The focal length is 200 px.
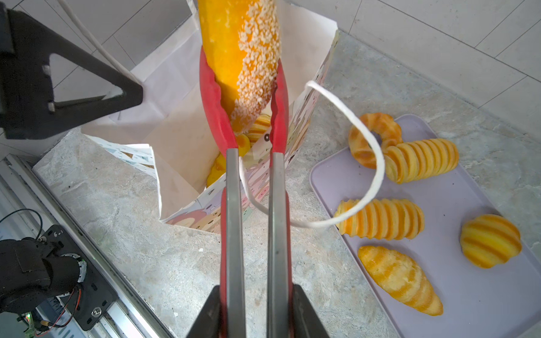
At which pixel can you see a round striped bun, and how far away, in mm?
(489, 241), 349 mm

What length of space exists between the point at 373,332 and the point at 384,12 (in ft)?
1.940

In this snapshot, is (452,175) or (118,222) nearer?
(118,222)

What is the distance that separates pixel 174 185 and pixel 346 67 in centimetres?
48.5

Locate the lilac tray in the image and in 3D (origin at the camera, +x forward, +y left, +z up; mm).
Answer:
(480, 299), at (359, -354, -206)

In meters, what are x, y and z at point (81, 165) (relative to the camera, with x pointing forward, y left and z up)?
(0.428, 0.423, 0.008)

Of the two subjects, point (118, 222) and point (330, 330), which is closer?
point (330, 330)

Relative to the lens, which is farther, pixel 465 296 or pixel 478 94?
pixel 478 94

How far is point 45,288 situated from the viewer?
0.275 m

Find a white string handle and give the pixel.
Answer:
(342, 107)

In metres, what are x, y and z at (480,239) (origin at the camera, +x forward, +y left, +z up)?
(0.356, -0.344, -0.108)

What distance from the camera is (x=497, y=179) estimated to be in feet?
1.394

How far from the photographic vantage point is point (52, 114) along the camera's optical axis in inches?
5.11

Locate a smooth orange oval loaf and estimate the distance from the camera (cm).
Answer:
[238, 47], 10.8 cm

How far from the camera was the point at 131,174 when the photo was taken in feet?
1.386

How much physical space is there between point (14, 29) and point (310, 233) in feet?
1.309

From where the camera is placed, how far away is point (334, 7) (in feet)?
1.753

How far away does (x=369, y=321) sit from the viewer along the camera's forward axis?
1.137 feet

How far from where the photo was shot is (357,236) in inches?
15.17

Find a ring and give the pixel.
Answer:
(362, 151)

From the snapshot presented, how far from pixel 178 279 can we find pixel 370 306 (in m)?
0.347

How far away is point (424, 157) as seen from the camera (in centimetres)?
37.7
